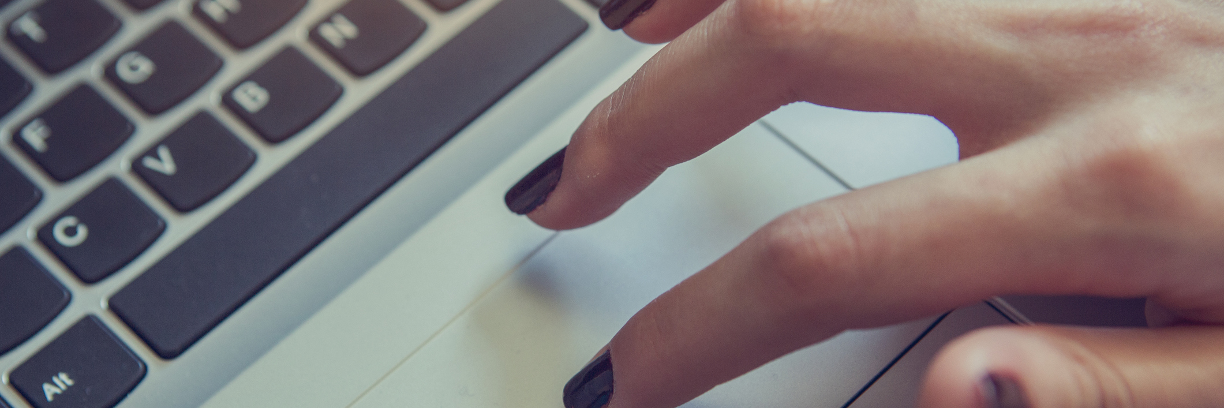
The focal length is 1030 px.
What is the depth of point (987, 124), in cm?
13.9
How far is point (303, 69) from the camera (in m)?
0.16
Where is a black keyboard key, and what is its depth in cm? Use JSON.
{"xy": [102, 232], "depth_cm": 14.4}
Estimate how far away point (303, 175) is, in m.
0.15
